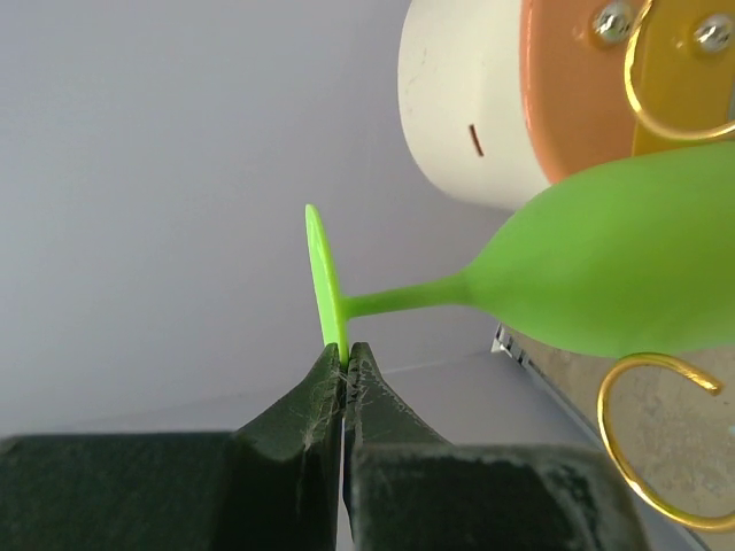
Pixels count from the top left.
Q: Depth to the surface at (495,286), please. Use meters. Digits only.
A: 0.15
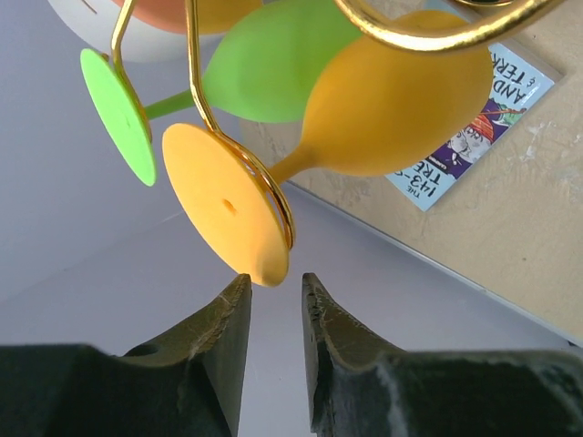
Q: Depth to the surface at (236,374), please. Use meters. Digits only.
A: 0.10
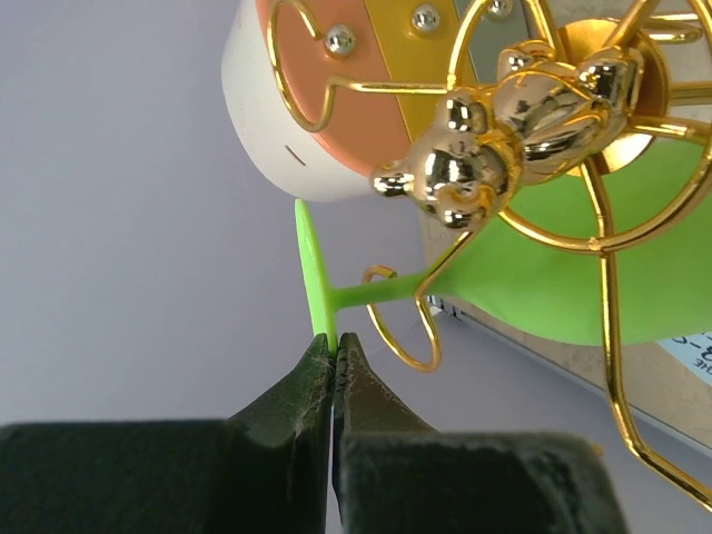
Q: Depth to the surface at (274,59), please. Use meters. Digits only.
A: 0.29
